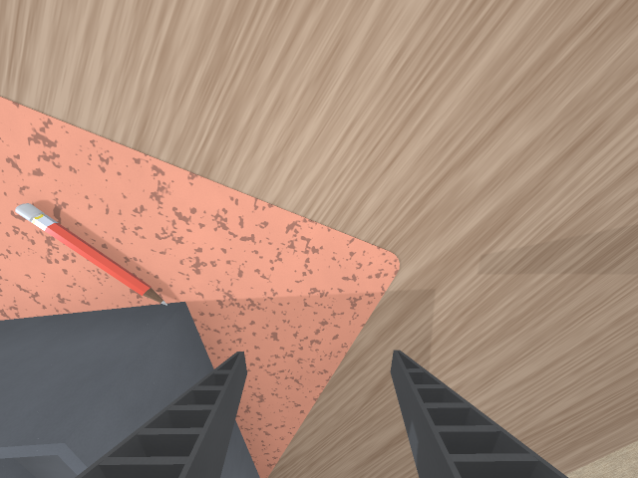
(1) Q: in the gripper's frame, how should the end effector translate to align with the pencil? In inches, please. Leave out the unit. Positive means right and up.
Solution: [-6.0, 1.1]
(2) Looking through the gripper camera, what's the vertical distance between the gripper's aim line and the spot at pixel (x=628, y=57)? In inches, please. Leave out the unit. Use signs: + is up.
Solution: 5.2
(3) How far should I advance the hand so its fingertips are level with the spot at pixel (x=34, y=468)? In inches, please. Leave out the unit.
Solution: 3.0
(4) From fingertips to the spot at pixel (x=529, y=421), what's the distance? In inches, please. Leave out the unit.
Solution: 10.8
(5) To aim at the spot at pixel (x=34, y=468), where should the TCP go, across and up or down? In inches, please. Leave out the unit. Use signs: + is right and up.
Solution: [-12.7, -9.8]
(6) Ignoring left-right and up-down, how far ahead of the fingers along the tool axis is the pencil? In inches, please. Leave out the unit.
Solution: 2.5
